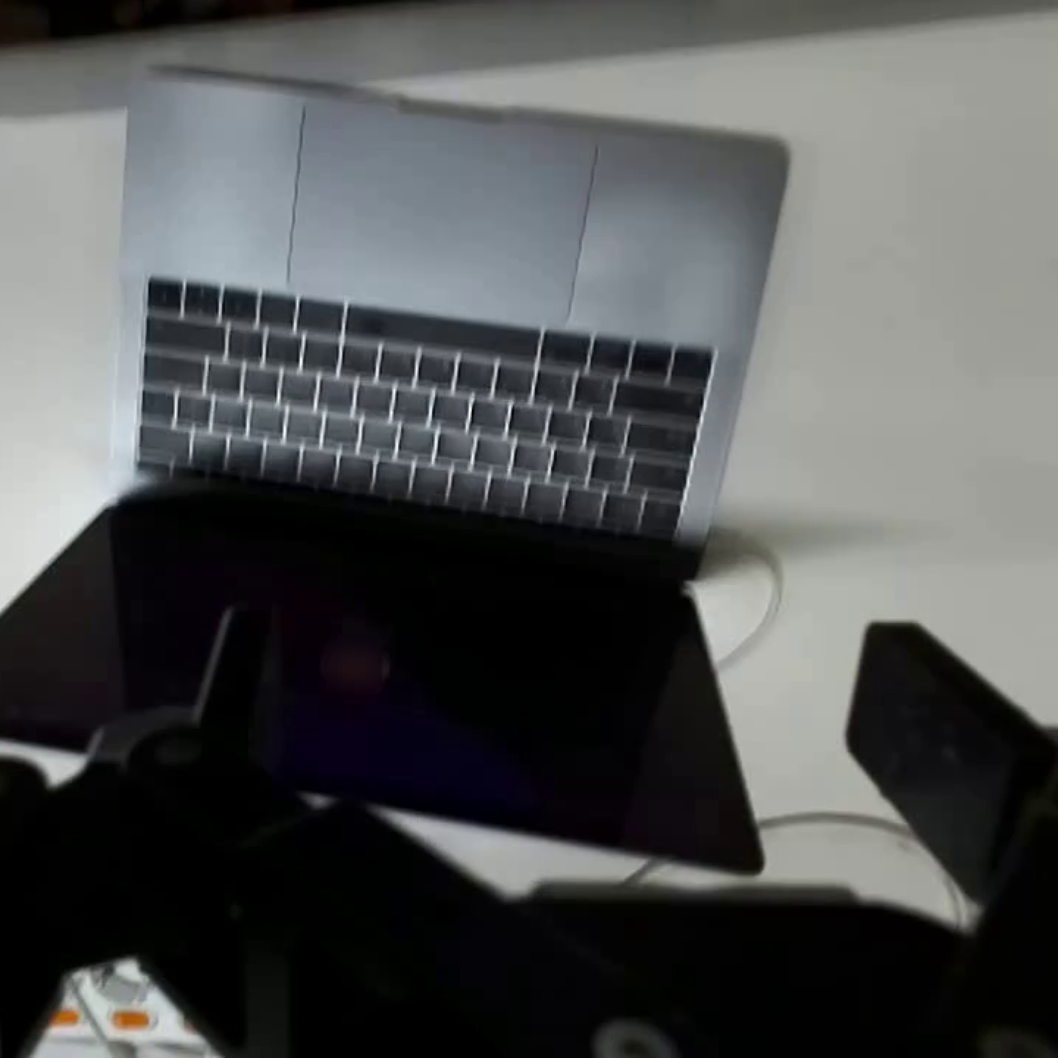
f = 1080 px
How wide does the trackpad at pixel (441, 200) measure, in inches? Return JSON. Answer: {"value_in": 3.4}
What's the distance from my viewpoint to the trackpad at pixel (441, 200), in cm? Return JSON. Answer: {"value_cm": 50.1}
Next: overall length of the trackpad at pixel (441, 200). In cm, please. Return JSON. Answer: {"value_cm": 13.4}
